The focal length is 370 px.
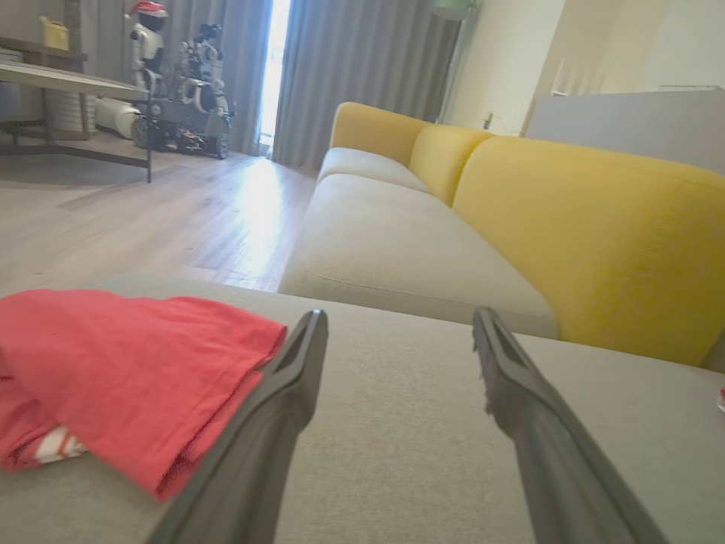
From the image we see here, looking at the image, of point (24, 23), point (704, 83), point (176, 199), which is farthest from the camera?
point (24, 23)

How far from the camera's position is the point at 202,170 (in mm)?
2641

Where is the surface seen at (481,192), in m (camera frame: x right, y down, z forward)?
(0.451, -0.302, 1.374)

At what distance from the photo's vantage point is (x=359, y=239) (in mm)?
801

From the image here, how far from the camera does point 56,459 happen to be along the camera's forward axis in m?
0.23

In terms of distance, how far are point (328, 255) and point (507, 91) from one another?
188.2 centimetres

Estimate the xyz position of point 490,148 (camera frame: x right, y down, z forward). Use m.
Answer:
(0.504, -0.487, 1.429)

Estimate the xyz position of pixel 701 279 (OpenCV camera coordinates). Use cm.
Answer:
(63.7, 1.2, 62.1)

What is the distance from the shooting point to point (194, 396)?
0.27 meters

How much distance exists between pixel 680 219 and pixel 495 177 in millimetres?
734

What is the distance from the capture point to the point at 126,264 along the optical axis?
1.23 meters

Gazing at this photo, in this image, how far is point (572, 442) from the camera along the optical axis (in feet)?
0.20

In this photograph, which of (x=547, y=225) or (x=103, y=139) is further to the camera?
(x=103, y=139)

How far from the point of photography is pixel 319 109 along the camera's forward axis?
3509mm

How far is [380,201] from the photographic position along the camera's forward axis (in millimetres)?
1186

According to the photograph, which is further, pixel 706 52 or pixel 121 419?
pixel 706 52

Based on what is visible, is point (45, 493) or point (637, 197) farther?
point (637, 197)

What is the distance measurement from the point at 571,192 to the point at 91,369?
93.6cm

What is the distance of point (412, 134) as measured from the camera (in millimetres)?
2761

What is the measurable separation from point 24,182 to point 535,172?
6.864 feet

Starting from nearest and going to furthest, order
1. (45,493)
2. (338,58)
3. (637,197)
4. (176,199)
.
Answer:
1. (45,493)
2. (637,197)
3. (176,199)
4. (338,58)

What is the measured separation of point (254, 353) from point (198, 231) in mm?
1427

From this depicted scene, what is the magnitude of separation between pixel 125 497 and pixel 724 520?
0.45m
